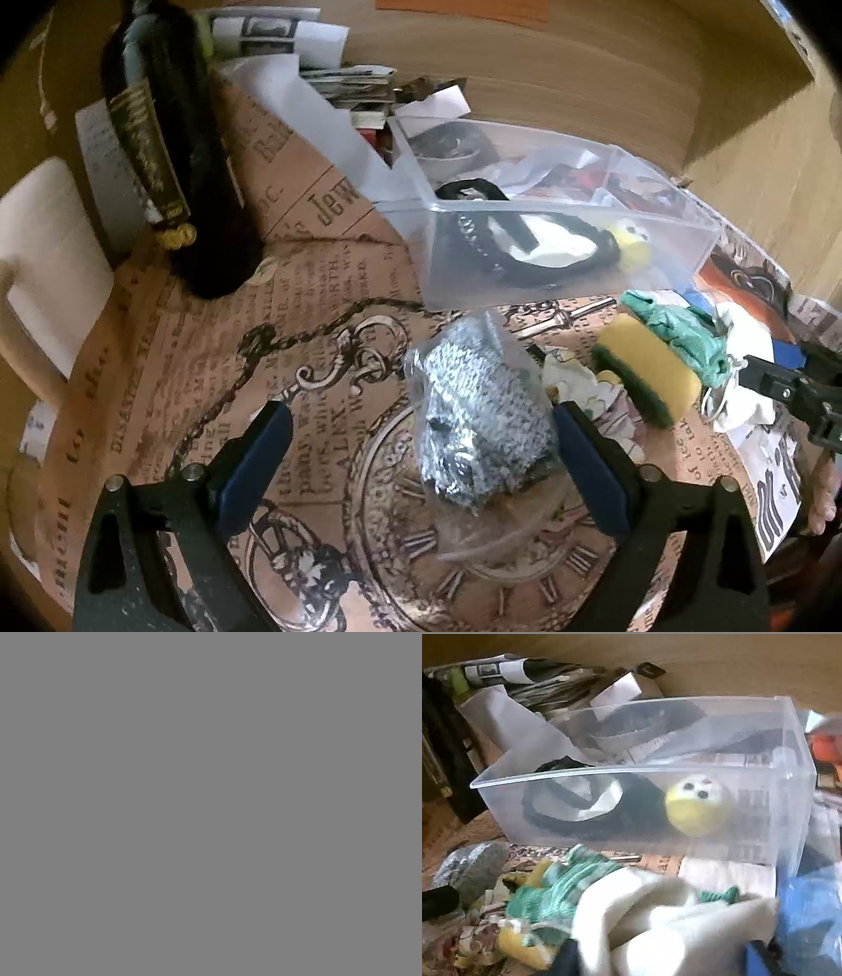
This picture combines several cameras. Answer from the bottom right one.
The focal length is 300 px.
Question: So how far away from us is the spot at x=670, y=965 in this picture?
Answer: About 0.086 meters

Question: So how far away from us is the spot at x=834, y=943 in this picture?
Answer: About 0.120 meters

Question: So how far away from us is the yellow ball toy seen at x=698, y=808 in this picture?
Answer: About 0.177 meters

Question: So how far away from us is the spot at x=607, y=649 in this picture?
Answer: About 0.412 meters

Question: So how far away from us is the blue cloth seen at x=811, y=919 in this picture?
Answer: About 0.139 meters

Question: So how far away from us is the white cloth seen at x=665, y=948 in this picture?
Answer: About 0.090 meters

